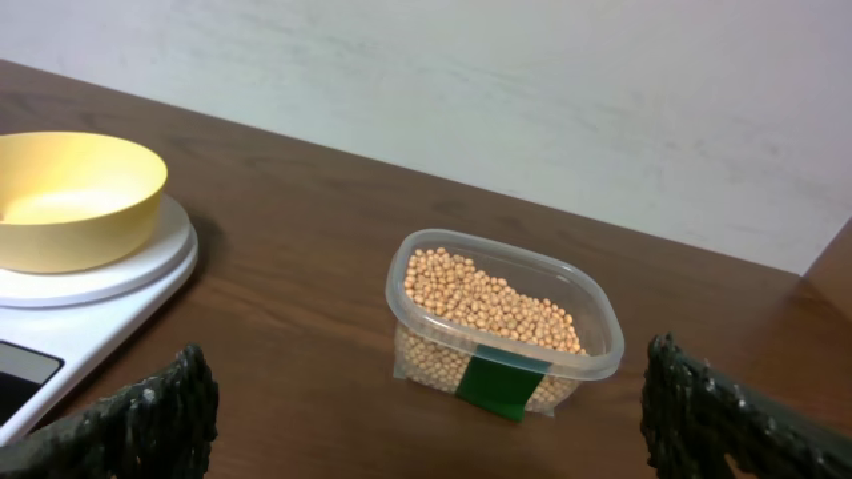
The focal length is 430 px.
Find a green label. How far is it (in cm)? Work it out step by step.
Pixel: (498, 385)
Edge pixels: (469, 365), (531, 393)
Size in the image = sqrt((531 - 469)**2 + (393 - 365)**2) = 68 px
True size ~ 4.5 cm
Distance = focal length * true size / size in the image = 430 * 4.5 / 68 = 28.5 cm
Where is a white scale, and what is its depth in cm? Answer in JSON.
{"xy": [72, 313], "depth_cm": 25.8}
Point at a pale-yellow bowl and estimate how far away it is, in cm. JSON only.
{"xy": [81, 178], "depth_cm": 30.8}
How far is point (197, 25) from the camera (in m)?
0.547
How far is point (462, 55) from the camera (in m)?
0.535
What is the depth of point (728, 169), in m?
0.569
